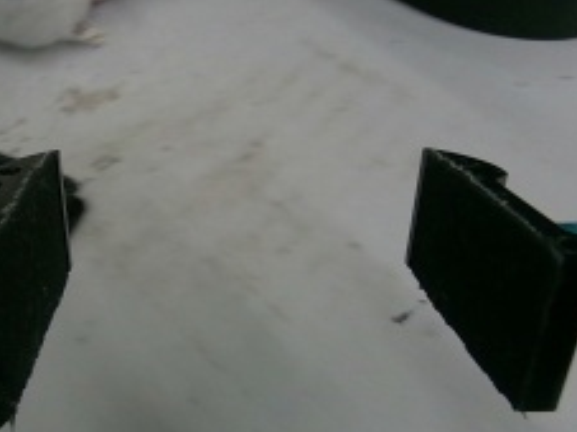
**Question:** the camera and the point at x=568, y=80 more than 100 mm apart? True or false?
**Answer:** true

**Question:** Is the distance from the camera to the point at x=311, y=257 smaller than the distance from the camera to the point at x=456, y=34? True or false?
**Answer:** true

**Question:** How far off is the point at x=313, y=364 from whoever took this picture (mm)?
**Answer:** 148

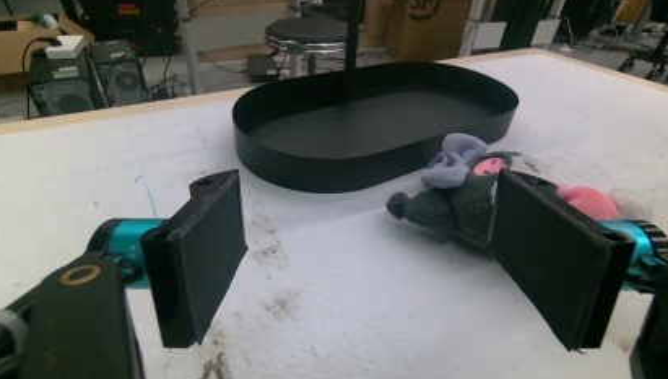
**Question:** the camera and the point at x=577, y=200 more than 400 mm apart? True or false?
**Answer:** false

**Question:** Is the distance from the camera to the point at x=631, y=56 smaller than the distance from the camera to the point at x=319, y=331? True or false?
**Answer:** false

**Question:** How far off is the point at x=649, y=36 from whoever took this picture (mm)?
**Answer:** 3206

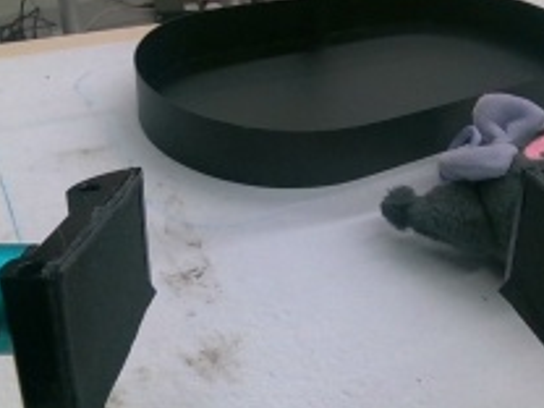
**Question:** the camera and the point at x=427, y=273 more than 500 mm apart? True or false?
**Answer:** false

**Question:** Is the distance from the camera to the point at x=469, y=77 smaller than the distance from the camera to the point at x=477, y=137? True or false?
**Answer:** false

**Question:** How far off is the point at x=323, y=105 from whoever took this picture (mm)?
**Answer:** 327

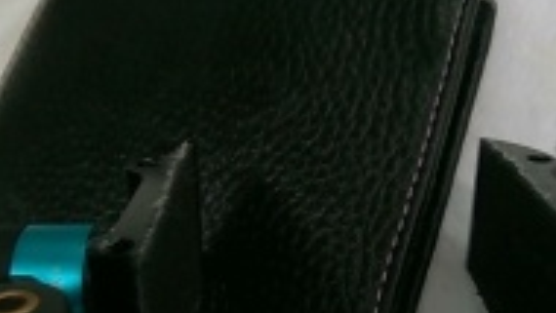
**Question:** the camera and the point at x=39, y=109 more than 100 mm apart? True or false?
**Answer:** true

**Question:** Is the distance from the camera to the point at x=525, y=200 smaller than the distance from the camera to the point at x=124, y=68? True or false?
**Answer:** true

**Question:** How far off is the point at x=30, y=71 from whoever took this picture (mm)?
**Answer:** 144

